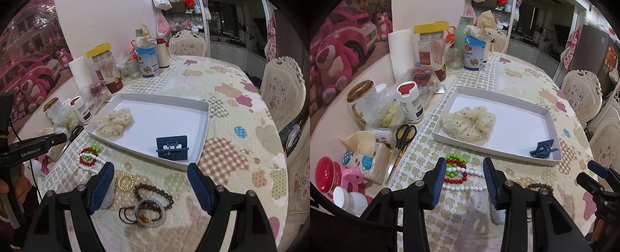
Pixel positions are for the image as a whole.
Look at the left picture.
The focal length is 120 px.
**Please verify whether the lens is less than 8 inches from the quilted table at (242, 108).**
No

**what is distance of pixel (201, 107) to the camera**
33.0 centimeters

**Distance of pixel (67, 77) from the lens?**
41.6 centimeters

